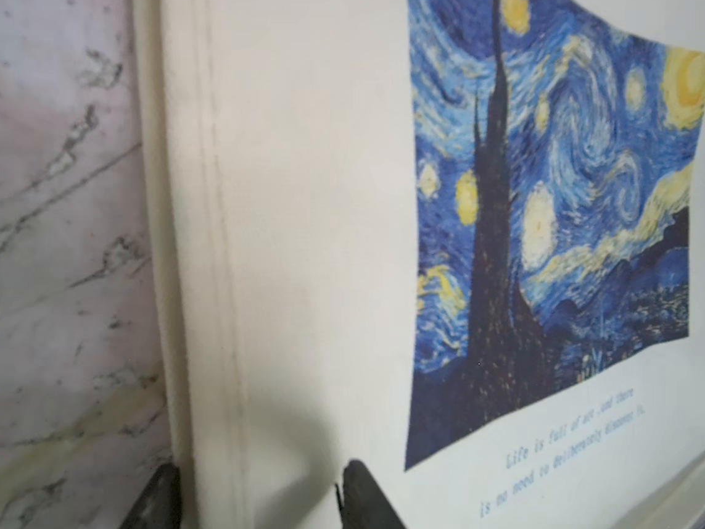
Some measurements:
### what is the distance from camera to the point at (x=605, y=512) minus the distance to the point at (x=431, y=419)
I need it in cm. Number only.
8.5

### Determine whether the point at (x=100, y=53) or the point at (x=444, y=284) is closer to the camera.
point at (x=100, y=53)

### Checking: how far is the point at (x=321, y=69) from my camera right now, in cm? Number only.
9.1

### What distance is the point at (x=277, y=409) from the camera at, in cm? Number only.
10.1

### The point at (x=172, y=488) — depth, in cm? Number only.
8.2

